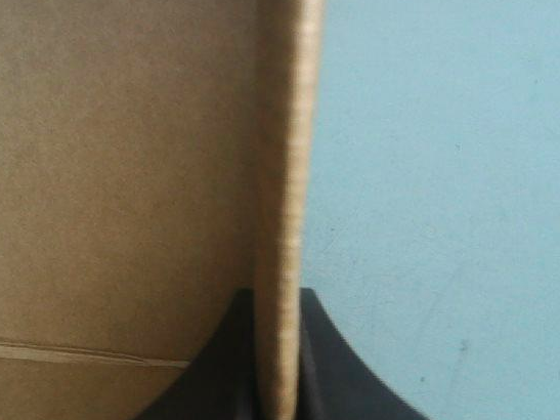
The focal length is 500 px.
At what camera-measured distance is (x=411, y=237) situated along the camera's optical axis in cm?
37.0

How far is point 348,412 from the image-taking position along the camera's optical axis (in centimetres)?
7.2

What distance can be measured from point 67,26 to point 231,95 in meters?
0.054

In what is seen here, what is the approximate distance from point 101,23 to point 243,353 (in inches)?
4.41

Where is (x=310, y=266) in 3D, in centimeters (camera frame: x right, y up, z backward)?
(2.2, -4.0, -35.8)

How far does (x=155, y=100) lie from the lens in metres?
0.157

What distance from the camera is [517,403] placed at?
0.357 metres

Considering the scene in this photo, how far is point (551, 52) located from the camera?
16.41 inches

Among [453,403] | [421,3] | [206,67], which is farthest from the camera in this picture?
[421,3]

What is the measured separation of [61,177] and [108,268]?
3.4 cm

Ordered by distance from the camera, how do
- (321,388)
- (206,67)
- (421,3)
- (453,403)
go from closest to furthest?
(321,388) < (206,67) < (453,403) < (421,3)

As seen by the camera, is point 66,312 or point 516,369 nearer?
point 66,312

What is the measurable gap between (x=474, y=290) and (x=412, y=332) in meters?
0.056

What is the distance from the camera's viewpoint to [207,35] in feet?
0.497

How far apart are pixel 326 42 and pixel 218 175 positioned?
26.6cm

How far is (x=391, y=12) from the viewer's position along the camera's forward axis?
405 millimetres

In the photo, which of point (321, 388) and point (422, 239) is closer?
point (321, 388)

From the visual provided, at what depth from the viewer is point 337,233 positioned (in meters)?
0.364

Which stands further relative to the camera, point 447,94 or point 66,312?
point 447,94

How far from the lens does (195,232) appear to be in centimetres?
16.9

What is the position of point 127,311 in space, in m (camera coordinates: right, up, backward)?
(-0.053, -0.035, -0.176)

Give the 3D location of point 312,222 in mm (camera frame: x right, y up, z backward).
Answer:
(23, -9, -364)

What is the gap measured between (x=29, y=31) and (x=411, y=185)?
0.943 ft
